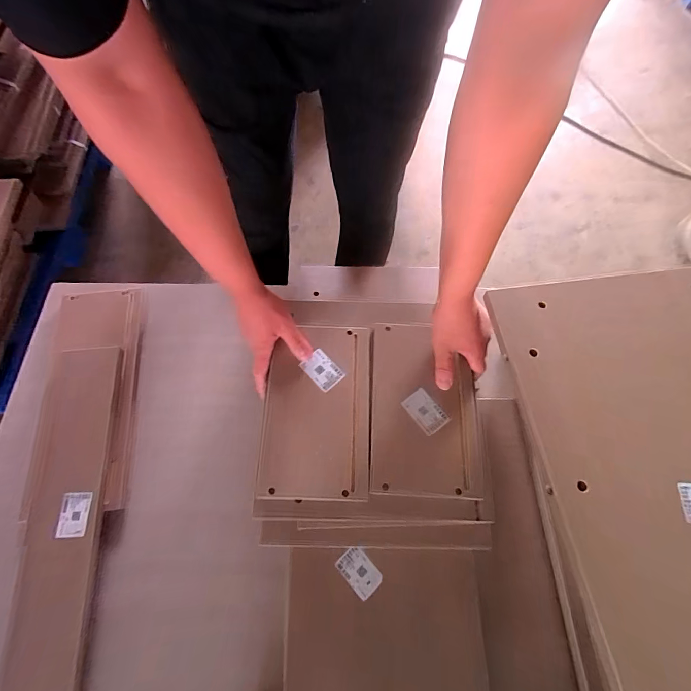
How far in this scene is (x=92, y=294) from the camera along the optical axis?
0.702 meters

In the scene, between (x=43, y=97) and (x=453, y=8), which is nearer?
(x=453, y=8)

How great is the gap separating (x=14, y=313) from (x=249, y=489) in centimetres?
90.7

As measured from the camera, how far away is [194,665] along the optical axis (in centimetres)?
48.7

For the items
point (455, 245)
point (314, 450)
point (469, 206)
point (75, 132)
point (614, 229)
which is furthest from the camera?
point (614, 229)

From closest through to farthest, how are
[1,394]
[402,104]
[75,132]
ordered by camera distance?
[402,104]
[1,394]
[75,132]

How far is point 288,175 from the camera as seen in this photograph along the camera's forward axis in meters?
0.674

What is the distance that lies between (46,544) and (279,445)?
392 millimetres

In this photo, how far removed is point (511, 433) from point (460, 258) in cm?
31.4

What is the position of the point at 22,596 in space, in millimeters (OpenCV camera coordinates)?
(-458, 357, 513)

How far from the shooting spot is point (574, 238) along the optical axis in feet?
4.570

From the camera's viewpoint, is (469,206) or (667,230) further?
(667,230)

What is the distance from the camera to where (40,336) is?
67.0 cm

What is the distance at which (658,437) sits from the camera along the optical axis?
0.464 metres

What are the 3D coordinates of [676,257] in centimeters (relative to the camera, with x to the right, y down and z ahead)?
(120.5, -31.9, 131.8)

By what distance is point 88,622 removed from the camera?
0.500 meters

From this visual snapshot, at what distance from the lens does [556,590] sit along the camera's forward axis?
1.635 ft

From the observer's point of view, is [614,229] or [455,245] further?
[614,229]

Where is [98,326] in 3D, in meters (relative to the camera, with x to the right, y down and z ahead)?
(-0.458, -0.034, 0.669)

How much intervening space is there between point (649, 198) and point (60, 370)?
2065 mm

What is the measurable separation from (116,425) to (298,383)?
0.328 meters

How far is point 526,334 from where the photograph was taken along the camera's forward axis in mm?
472

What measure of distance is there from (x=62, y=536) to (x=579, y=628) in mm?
722
